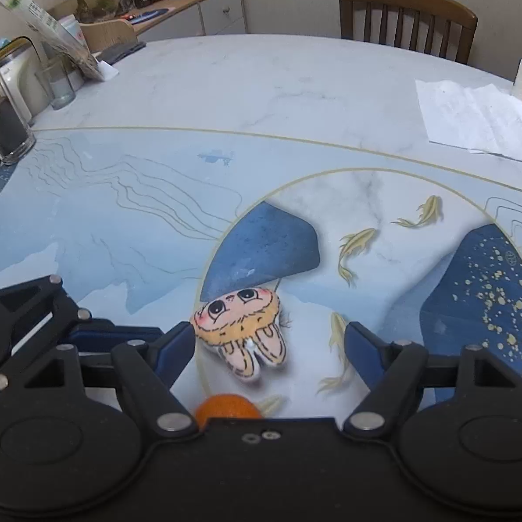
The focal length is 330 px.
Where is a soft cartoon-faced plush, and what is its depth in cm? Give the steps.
Pixel: (238, 324)
Opposite edges: (215, 350), (278, 314)
Size in the image = √((278 - 215)² + (350 - 314)²) = 73 px
Real size ≈ 3.9 cm
Distance from the camera = focal length × real size / size in the image = 330 × 3.9 / 73 = 17.6 cm
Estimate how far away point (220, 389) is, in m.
0.176
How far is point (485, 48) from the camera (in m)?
0.774
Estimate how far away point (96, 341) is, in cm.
14.6
